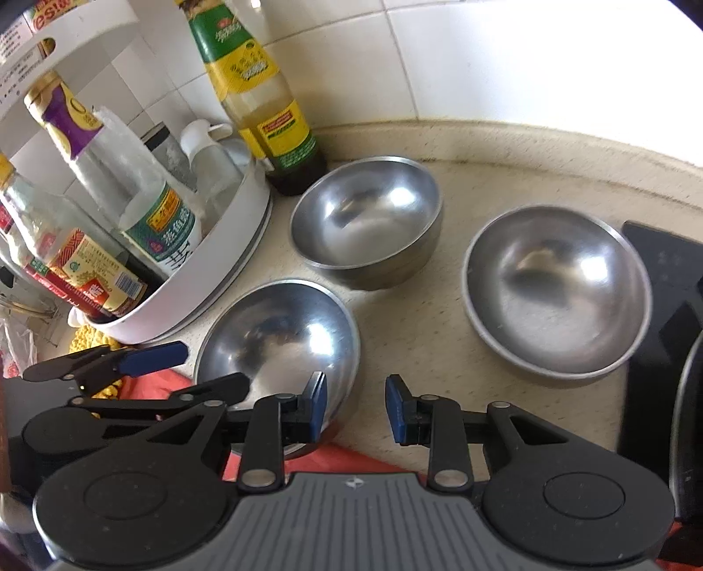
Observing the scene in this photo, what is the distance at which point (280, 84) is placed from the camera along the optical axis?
0.259 m

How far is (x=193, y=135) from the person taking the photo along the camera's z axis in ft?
1.200

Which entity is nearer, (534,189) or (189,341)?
(534,189)

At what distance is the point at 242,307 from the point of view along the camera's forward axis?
19.9cm

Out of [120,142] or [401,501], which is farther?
[120,142]

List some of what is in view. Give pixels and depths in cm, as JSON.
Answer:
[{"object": "sauce bottle", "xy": [264, 101], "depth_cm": 25.8}, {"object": "back bowl", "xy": [367, 224], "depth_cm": 25.5}]

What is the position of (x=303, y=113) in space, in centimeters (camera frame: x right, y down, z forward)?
(-6.3, -23.1, 34.1)

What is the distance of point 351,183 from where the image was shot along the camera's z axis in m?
0.254

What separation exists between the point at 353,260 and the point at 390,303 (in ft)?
0.139

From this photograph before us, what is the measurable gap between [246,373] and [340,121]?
0.968 feet

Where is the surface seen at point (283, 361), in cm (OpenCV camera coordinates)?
(-4.7, 3.7, 20.4)

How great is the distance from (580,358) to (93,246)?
37.5 cm

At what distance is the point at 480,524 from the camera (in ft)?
0.140

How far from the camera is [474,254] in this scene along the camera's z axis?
0.595 feet

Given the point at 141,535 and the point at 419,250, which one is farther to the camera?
the point at 419,250

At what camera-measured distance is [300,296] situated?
19.4cm

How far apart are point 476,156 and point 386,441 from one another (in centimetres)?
27.7

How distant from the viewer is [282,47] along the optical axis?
0.859 ft
